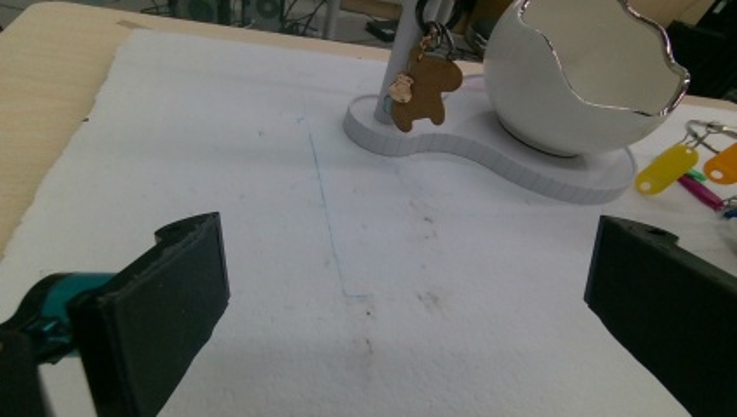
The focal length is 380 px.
Between the point at (13, 110) and the point at (345, 63), the object deeper in the scene is the point at (345, 63).
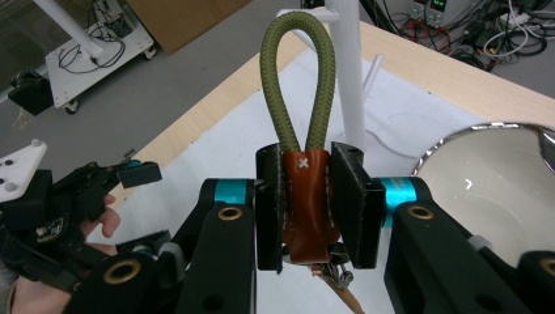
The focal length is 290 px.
Between the point at (34, 263) and the point at (117, 170), the object deeper in the scene is the point at (117, 170).
